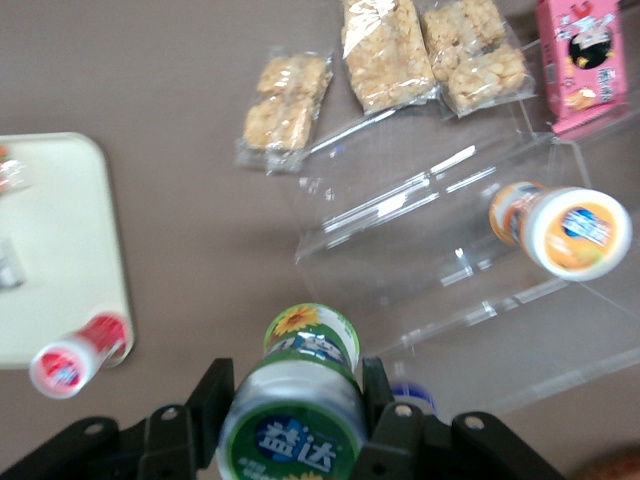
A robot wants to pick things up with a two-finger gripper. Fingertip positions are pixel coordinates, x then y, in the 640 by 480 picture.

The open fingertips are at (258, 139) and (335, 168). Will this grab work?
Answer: No

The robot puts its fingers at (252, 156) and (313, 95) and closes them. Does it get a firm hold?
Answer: No

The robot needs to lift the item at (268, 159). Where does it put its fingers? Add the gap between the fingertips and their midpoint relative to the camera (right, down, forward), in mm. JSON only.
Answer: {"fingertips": [[246, 96], [328, 120]], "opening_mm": 84, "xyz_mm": [-36, -128, 373]}

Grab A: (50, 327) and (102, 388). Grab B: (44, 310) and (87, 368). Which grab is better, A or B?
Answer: A

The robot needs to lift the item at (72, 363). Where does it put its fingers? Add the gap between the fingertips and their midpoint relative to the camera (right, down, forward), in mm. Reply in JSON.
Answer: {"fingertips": [[56, 328], [104, 382]], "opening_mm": 76, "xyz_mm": [-258, 122, 405]}

